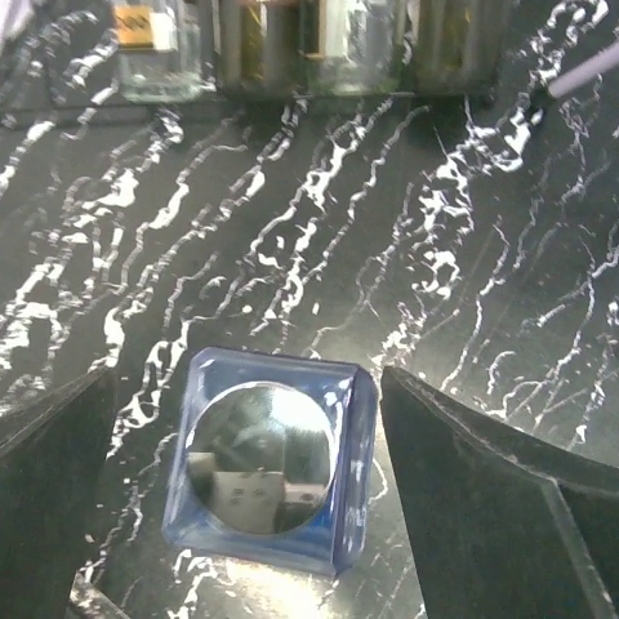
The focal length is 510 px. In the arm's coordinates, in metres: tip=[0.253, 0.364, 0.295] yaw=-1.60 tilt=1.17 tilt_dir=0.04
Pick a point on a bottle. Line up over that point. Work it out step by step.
Bottle: at (157, 31)
Where the gripper would land: (247, 381)
Offset right in the picture ≈ -0.109 m
Offset up in the picture ≈ 0.335 m
Picture right, in the arm's axes = (cos(yaw), sin(yaw)) = (cos(-1.60), sin(-1.60)) = (-0.029, -1.000)
Picture up, in the arm's axes = (-sin(yaw), cos(yaw)) = (1.000, -0.029)
Move = offset right · picture right + offset up · picture up = -0.109 · (-0.029, -1.000) + 0.335 · (1.000, -0.029) = (0.338, 0.099) m
Goal = tip + move = (0.253, 0.364) + (0.338, 0.099) = (0.591, 0.463) m
Distance to move = √(0.338² + 0.099²) = 0.352 m
Lined up to begin with (within 0.02 m)? 0.352 ≥ 0.02, so no
